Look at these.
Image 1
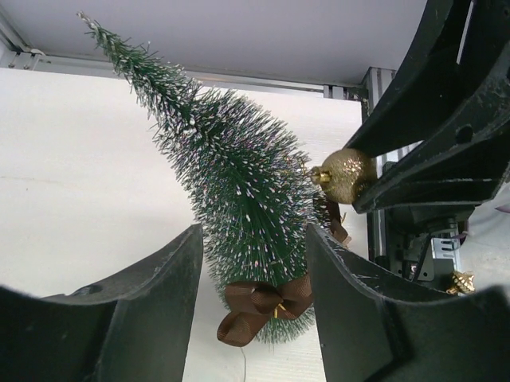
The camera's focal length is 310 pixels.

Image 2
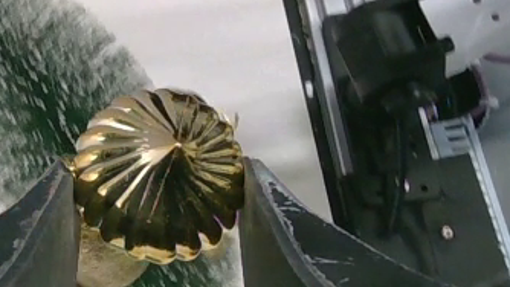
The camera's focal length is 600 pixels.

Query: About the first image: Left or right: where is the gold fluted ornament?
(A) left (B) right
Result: (B) right
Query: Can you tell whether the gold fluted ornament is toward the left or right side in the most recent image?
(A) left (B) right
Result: (A) left
